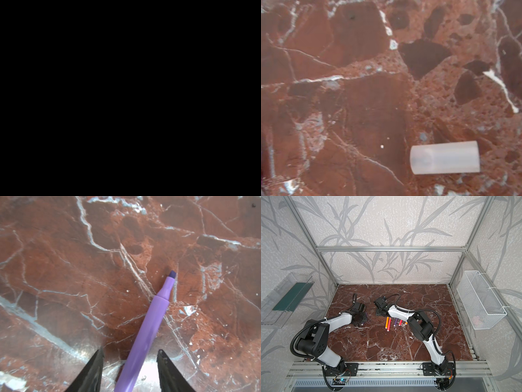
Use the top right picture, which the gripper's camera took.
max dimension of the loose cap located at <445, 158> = 4 cm
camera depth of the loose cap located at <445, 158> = 12 cm
